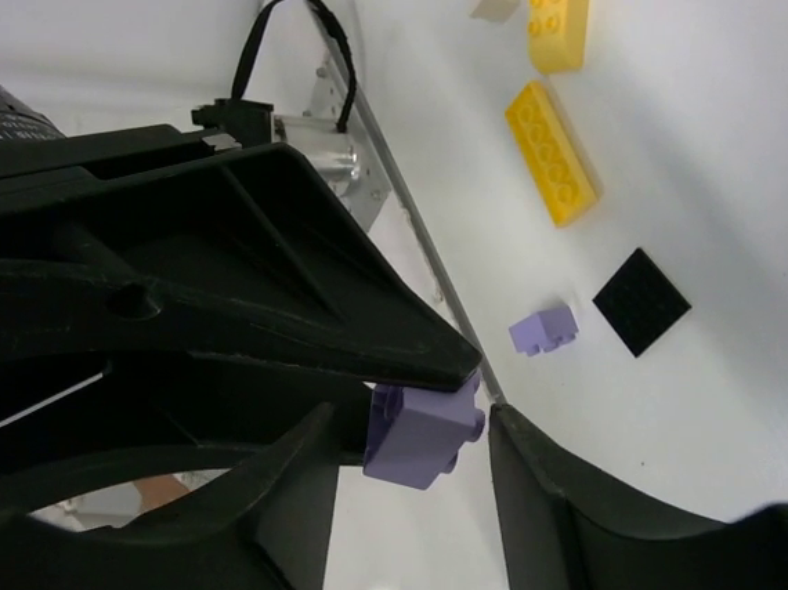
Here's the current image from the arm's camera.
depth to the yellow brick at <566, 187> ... 35 centimeters.
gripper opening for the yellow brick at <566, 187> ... 3 centimeters.
